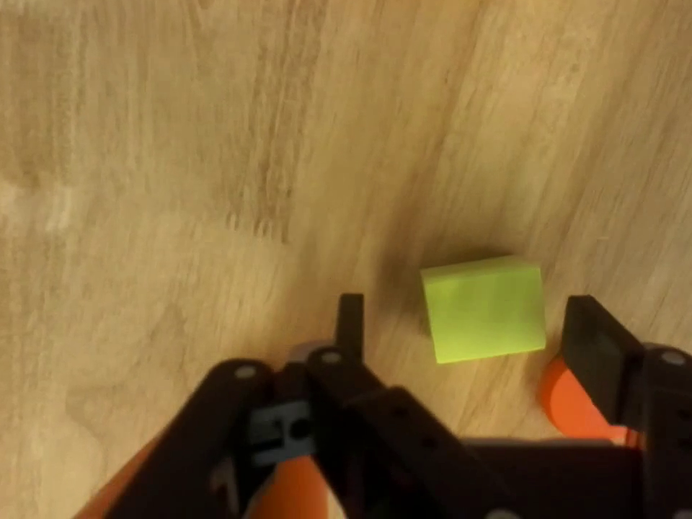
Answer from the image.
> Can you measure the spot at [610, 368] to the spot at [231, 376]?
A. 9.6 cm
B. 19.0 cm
A.
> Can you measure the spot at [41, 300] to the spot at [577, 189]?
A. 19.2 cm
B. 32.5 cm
A.
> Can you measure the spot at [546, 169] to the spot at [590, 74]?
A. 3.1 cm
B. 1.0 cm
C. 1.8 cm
A.
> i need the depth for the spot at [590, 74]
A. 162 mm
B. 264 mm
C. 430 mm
A.
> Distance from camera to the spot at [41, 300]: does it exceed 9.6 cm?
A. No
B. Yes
B.
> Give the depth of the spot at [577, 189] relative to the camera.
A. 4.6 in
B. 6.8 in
B.
